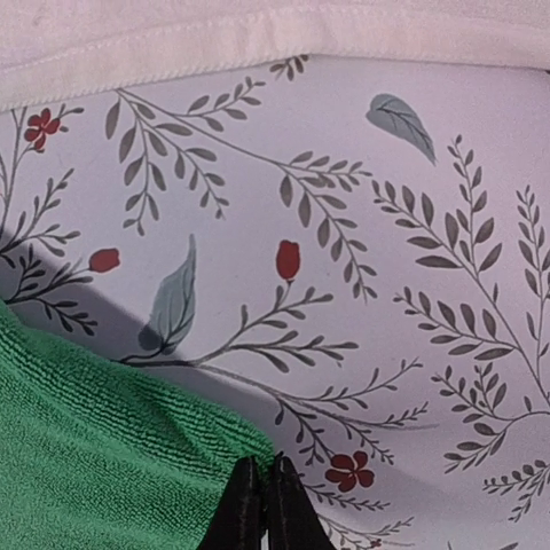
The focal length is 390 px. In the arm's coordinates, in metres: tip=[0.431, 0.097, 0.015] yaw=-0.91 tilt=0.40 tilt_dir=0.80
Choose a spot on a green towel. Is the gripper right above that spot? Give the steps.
Green towel: pixel (31, 441)
Going straight down, the gripper lands at: (265, 457)
Error right in the image ≈ -0.071 m
Error up in the image ≈ 0.002 m
Image right, in the arm's axes = (cos(yaw), sin(yaw)) = (cos(-0.91), sin(-0.91)) = (0.614, -0.790)
Image up, in the arm's axes = (-sin(yaw), cos(yaw)) = (0.790, 0.614)
Move = error right × image right + error up × image up = -0.071 × (0.614, -0.790) + 0.002 × (0.790, 0.614) = (-0.042, 0.057) m
Target = tip + move = (0.431, 0.097) + (-0.042, 0.057) = (0.389, 0.154) m
Distance to move = √((-0.042)² + 0.057²) = 0.071 m
Lined up (within 0.02 m)? 0.071 ≥ 0.02, so no
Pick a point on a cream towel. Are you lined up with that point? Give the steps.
Cream towel: pixel (21, 52)
Going straight down, the gripper lands at: (265, 457)
Error right in the image ≈ -0.076 m
Error up in the image ≈ 0.127 m
Image right, in the arm's axes = (cos(yaw), sin(yaw)) = (cos(-0.91), sin(-0.91)) = (0.614, -0.790)
Image up, in the arm's axes = (-sin(yaw), cos(yaw)) = (0.790, 0.614)
Move = error right × image right + error up × image up = -0.076 × (0.614, -0.790) + 0.127 × (0.790, 0.614) = (0.054, 0.138) m
Target = tip + move = (0.431, 0.097) + (0.054, 0.138) = (0.485, 0.235) m
Distance to move = √(0.054² + 0.138²) = 0.148 m
Lined up (within 0.02 m)? 0.148 ≥ 0.02, so no
